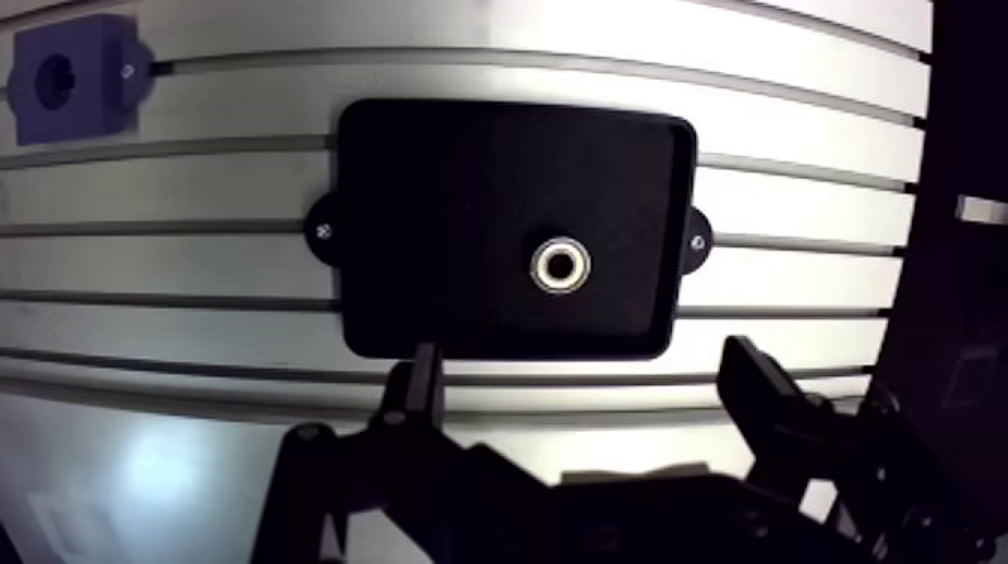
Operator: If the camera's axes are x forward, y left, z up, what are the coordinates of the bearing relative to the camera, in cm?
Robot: (33.5, -4.5, 1.3)
